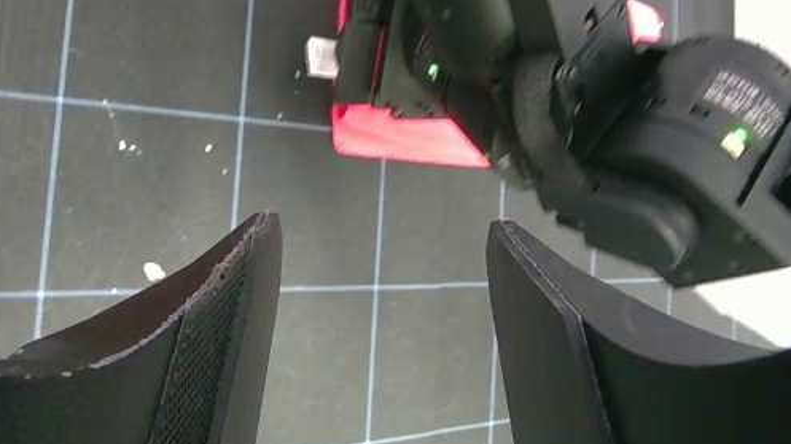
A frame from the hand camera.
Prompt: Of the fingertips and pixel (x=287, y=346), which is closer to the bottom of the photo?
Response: pixel (x=287, y=346)

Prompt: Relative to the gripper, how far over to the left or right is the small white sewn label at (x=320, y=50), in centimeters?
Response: left: 4.6

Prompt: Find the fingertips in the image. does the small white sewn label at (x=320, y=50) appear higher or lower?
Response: higher

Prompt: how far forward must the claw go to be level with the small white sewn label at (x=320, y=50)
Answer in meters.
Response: 0.239

